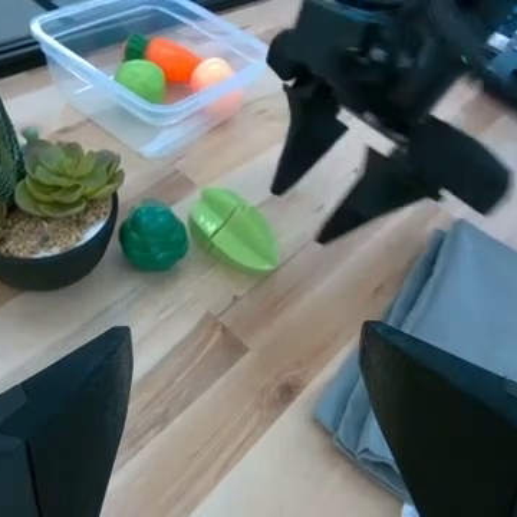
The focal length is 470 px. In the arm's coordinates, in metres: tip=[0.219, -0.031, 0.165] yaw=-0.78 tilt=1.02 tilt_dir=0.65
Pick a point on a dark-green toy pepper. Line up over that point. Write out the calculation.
Dark-green toy pepper: pixel (154, 231)
Going straight down, the gripper lands at: (146, 500)
Offset right in the image ≈ -0.010 m
Offset up in the image ≈ 0.160 m
Image right, in the arm's axes = (cos(yaw), sin(yaw)) = (cos(-0.78), sin(-0.78)) = (0.711, -0.703)
Image up, in the arm's axes = (-sin(yaw), cos(yaw)) = (0.703, 0.711)
Move = offset right × image right + offset up × image up = -0.010 × (0.711, -0.703) + 0.160 × (0.703, 0.711) = (0.105, 0.121) m
New position = tip + move = (0.219, -0.031) + (0.105, 0.121) = (0.324, 0.090) m
Length of the move = √(0.105² + 0.121²) = 0.160 m
Lined up before moving (within 0.02 m)? 0.160 ≥ 0.02, so no
